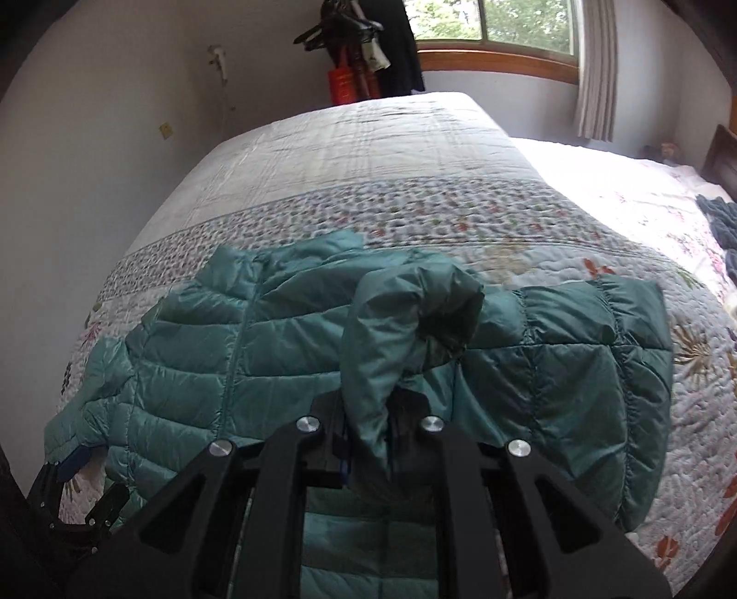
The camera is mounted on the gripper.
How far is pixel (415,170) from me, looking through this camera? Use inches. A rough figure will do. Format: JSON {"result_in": 17}
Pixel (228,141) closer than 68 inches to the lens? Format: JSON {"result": true}
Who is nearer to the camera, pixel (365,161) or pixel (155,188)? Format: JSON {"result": "pixel (365,161)"}
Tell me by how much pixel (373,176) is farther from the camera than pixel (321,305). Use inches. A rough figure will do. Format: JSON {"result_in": 7}
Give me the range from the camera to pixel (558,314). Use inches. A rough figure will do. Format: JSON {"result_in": 8}
